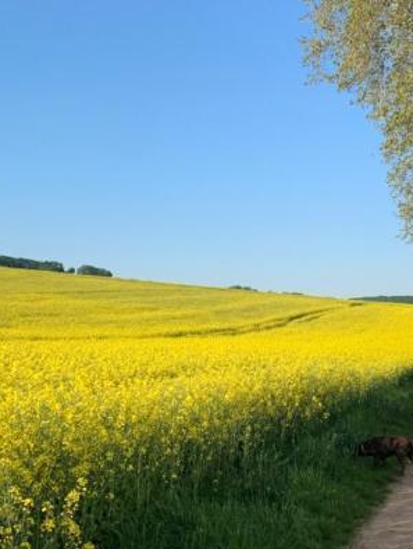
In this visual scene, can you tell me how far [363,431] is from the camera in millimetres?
14086

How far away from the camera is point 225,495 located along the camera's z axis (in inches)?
349

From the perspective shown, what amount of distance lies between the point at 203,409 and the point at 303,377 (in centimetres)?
491

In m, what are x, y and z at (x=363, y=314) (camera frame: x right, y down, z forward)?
(10.67, 2.76, 54.17)

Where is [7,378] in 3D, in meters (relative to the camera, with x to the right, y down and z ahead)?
(-2.97, 1.58, 12.28)

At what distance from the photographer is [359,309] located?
5967 centimetres

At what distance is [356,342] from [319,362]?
11614mm

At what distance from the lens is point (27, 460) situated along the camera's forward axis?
697 centimetres

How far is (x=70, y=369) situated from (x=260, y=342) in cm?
1282

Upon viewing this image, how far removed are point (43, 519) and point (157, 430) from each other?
2.64 m

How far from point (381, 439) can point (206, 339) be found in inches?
632

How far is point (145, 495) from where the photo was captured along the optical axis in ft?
25.4

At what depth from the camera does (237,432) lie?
10.3 m

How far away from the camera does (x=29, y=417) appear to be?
26.1 ft

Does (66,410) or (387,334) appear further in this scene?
(387,334)

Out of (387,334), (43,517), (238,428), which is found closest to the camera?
(43,517)

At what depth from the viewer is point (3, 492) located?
5.74 meters

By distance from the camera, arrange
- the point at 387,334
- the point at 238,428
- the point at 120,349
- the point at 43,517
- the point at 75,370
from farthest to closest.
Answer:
the point at 387,334 > the point at 120,349 > the point at 75,370 > the point at 238,428 > the point at 43,517

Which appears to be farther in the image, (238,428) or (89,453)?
(238,428)

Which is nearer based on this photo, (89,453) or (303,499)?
(89,453)

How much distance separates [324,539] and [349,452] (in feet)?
14.1

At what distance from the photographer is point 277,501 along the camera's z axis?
895 centimetres

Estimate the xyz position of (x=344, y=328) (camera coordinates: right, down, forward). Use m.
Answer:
(7.08, 2.81, 41.04)
